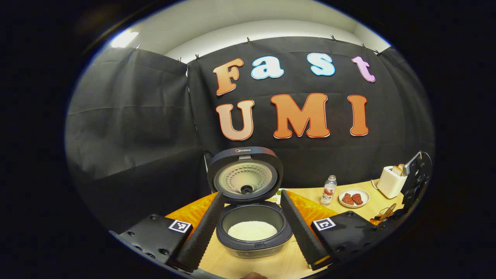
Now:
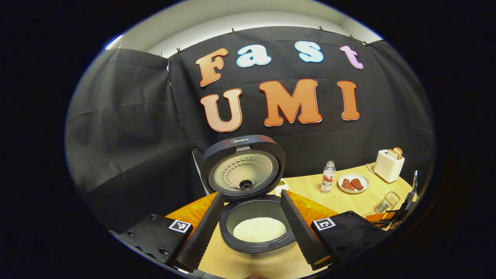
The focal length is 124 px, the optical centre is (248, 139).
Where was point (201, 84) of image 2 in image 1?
[217, 93]
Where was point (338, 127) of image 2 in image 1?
[345, 142]
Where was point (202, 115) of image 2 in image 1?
[216, 123]
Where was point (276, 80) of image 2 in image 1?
[288, 93]
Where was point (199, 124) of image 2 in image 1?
[213, 131]
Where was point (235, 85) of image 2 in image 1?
[248, 97]
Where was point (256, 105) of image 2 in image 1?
[267, 117]
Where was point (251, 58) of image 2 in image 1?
[265, 70]
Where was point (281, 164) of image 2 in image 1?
[280, 174]
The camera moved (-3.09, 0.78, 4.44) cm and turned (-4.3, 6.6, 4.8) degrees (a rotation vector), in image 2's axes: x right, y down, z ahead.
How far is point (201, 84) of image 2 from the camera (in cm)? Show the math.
Same point in image 1: (217, 93)
Lens distortion: too large to triangulate
Estimated depth ≈ 79.7 cm
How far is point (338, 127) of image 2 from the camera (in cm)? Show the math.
Same point in image 1: (345, 142)
Lens distortion: too large to triangulate
Estimated depth ≈ 60.7 cm
